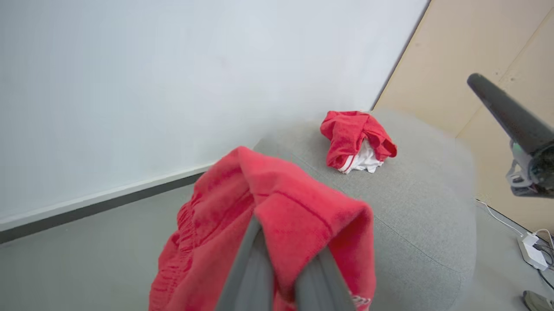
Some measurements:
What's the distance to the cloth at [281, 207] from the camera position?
About 7.5 cm
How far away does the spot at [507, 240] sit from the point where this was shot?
About 102.1 cm
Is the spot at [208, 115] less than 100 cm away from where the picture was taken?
Yes
